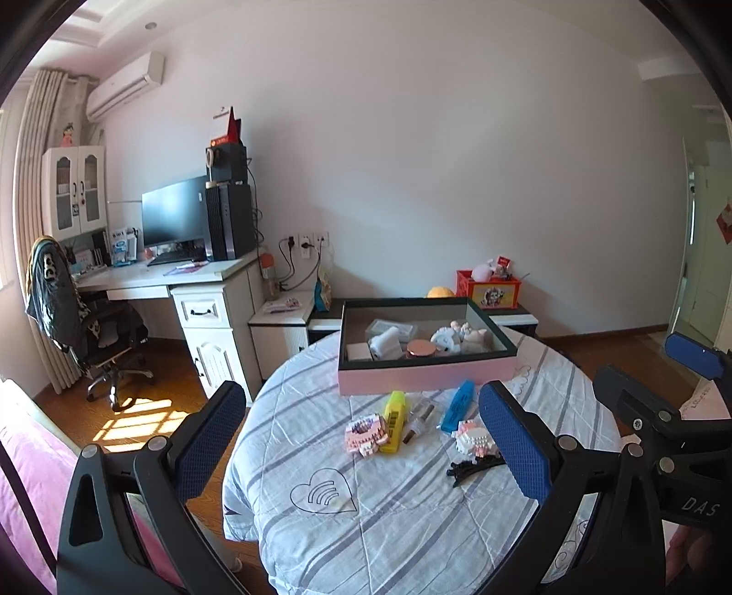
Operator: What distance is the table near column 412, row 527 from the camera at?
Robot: Maybe 19.9 centimetres.
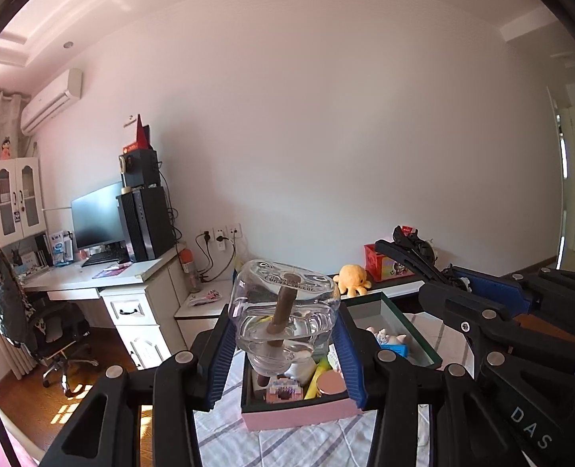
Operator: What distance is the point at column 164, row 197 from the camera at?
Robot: Maybe 128.2 centimetres.
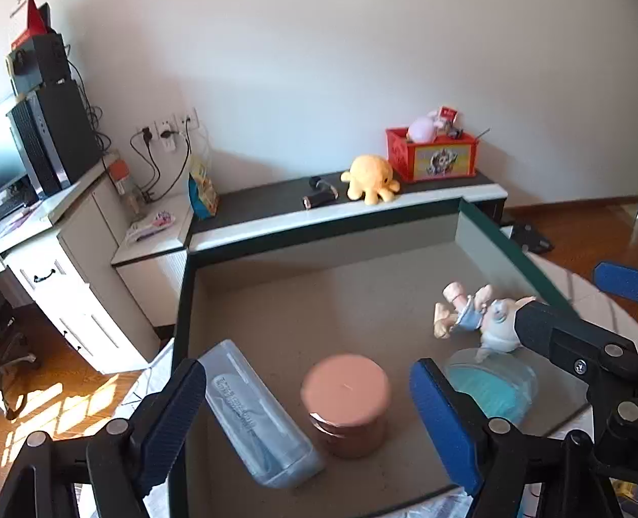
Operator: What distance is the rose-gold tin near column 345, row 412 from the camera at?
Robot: Maybe 14.2 centimetres.
